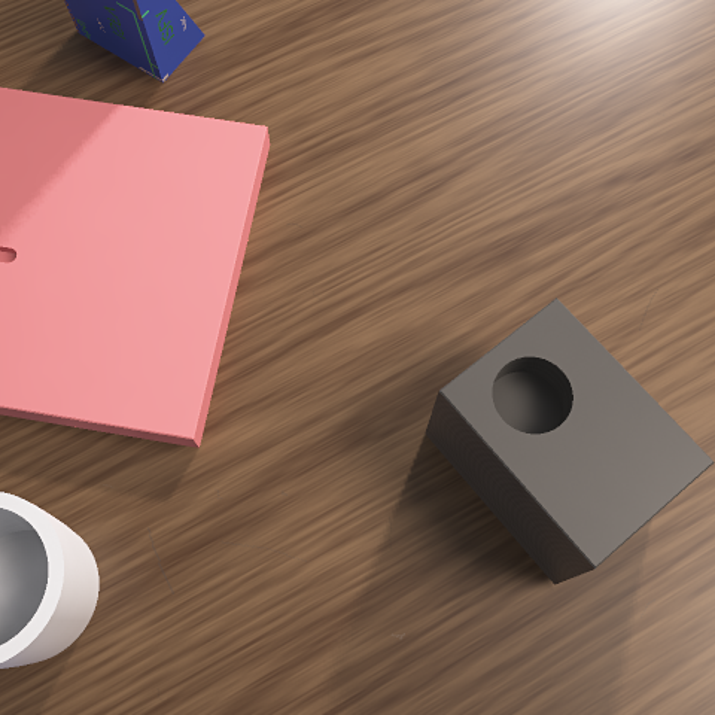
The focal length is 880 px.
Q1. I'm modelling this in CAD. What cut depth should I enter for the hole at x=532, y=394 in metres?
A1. 0.015 meters

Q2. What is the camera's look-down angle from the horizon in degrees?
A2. 71°

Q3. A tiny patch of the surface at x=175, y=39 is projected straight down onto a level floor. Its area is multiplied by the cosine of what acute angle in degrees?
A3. 90°

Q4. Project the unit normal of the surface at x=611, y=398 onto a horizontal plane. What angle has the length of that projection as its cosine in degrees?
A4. 90°

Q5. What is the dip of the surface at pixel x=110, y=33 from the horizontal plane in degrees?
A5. 90°

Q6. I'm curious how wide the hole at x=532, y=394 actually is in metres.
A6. 0.025 meters

